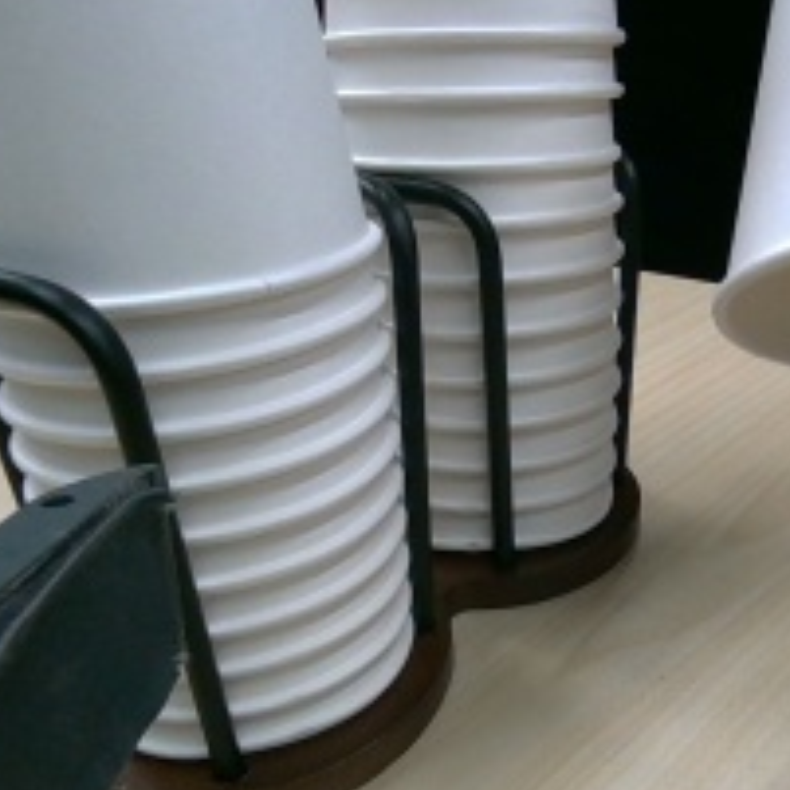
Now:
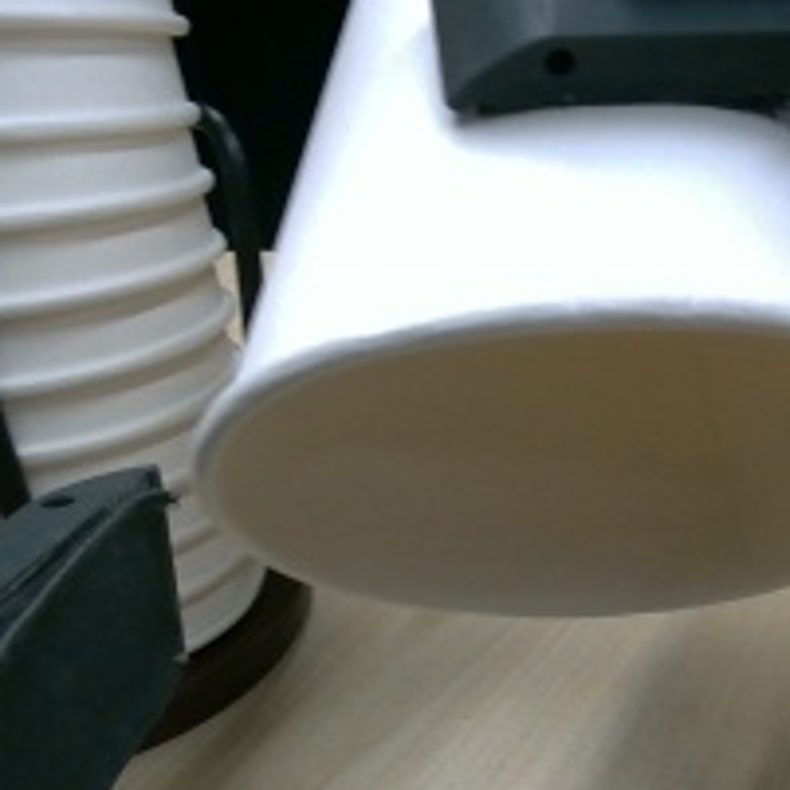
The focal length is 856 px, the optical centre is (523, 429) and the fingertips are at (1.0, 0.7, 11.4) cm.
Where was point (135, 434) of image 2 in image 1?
[562, 374]
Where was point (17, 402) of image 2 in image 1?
[514, 343]
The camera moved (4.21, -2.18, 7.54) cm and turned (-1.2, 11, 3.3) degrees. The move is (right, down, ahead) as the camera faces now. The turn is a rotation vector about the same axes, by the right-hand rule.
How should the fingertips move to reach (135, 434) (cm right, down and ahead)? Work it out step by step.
In image 1: (562, 374)
Lens distortion: small
Without the rotation = (562, 374) rotated by (1.2, -11, -3.3) degrees = (393, 358)
Shift in x = 393 - 135 = 258 px
Pixels from centre = 393 - 523 = -130 px
Depth = (focal length * move right - pixels from centre * move ahead) / shift = (856 * 4.21 - (-130) * 7.54) / 258 = (3603.76 - (-980.2)) / 258 = 4583.96 / 258 = 17.8 cm
Right of the camera = (x - centre x) * depth / focal length = (135 - 523) * 17.8 / 856 = -8.1 cm
Down from the camera = (y - centre y) * depth / focal length = (434 - 429) * 17.8 / 856 = 0.1 cm
From the fingertips = (right, down, depth) - fingertips = (-8.1, 0.1, 17.8) - (1.0, 0.7, 11.4) = (-9.1, -0.6, 6.4) cm
Would closing now pinch that exact spot? no
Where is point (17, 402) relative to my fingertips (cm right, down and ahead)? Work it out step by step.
In image 1: (514, 343)
Lens distortion: small
Without the rotation = (514, 343) rotated by (1.2, -11, -3.3) degrees = (341, 328)
Shift in x = 341 - 17 = 324 px
Pixels from centre = 341 - 523 = -182 px
Depth = (focal length * move right - pixels from centre * move ahead) / shift = (856 * 4.21 - (-182) * 7.54) / 324 = (3603.76 - (-1372.28)) / 324 = 4976.04 / 324 = 15.4 cm
Right of the camera = (x - centre x) * depth / focal length = (17 - 523) * 15.4 / 856 = -9.1 cm
Down from the camera = (y - centre y) * depth / focal length = (402 - 429) * 15.4 / 856 = -0.5 cm
From the fingertips = (right, down, depth) - fingertips = (-9.1, -0.5, 15.4) - (1.0, 0.7, 11.4) = (-10.1, -1.2, 4.0) cm
Would closing now pinch that exact spot? no
